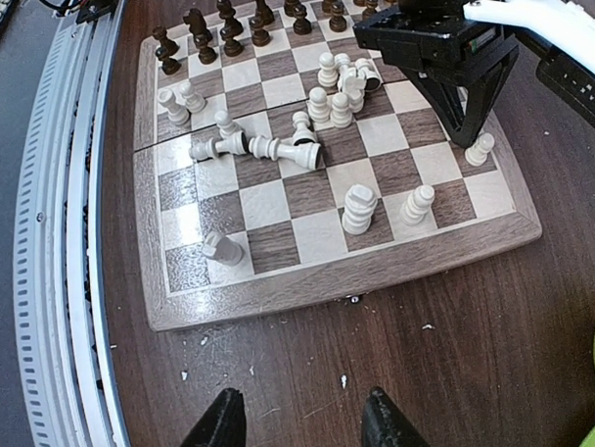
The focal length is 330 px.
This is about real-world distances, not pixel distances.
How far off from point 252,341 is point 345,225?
0.103 meters

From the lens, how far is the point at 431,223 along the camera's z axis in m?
0.205

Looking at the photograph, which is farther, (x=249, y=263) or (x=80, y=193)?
(x=80, y=193)

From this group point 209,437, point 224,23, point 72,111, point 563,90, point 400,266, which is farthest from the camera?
point 72,111

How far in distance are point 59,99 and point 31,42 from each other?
8.65 inches

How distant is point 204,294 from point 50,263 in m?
0.180

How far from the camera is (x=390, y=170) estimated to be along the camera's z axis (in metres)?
0.217

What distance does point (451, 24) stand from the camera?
12.3 cm

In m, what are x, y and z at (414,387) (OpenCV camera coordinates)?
(0.081, 0.113, 0.201)

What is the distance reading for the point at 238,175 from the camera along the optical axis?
229 mm

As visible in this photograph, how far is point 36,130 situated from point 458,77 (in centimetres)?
42.8

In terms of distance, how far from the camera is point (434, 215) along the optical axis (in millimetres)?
206

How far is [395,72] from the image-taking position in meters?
0.237

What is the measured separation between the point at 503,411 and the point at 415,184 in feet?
0.597

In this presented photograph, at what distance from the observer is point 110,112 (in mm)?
296

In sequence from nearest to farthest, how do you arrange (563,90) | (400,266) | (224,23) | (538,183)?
(563,90) → (400,266) → (538,183) → (224,23)

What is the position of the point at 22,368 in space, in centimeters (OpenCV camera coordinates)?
(-27.7, 14.5, 23.2)

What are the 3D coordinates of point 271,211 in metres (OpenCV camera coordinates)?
(-0.017, -0.008, 0.219)

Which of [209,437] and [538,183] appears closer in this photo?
[209,437]

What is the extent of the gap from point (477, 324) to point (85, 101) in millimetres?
436

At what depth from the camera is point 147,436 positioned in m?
0.210

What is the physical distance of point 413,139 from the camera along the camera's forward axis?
221 millimetres

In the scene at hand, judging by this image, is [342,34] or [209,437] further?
[342,34]
